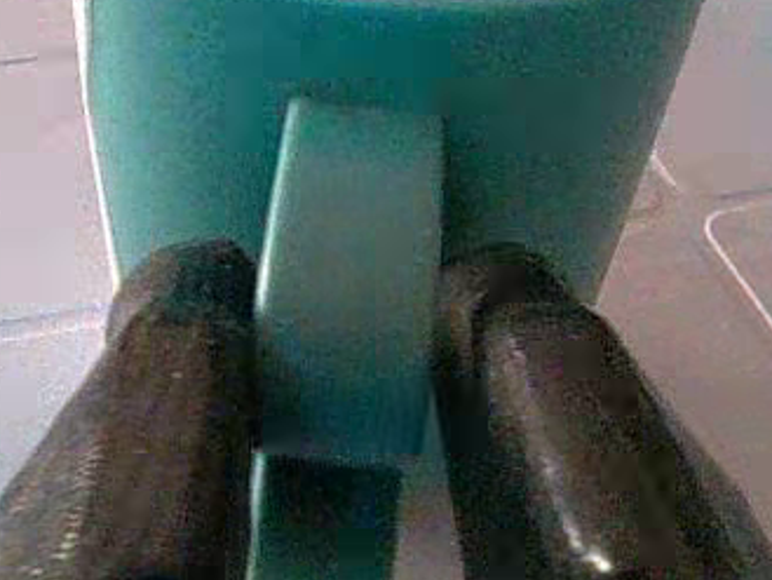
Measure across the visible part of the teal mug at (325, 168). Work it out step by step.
Real size ~ 7.5 cm
Opposite edges: (82, 81), (603, 269)
Apparent size = sqrt((603 - 82)**2 + (269 - 81)**2) = 554 px
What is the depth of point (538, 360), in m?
0.072
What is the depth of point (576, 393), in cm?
6.8
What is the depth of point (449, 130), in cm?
9.6
